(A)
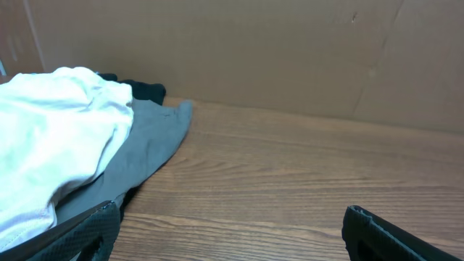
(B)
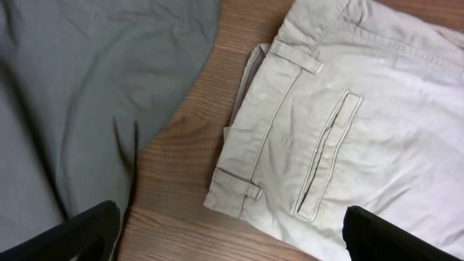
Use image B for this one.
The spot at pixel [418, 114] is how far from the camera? 267 mm.
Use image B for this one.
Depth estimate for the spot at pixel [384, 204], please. 263 mm.
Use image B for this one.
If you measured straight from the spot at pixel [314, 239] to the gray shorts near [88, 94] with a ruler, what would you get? 291 mm.
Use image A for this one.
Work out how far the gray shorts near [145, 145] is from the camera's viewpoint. 355 mm.
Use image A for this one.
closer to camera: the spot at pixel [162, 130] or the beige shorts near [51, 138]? The beige shorts near [51, 138].
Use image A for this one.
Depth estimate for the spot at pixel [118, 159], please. 317 mm.
